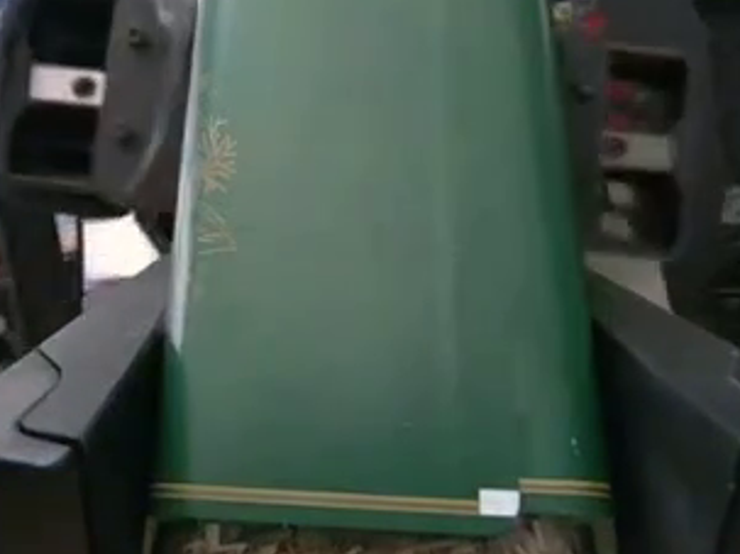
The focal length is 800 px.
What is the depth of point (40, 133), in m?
0.215
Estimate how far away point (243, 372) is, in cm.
7.9
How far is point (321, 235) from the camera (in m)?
0.084
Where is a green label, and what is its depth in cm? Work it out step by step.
Location: (377, 225)
Edges: (179, 230), (572, 230)
Size in the image = 572 - 179 = 393 px
Physical size: about 4.2 cm
Distance from the camera = focal length * physical size / size in the image = 800 * 4.2 / 393 = 8.5 cm
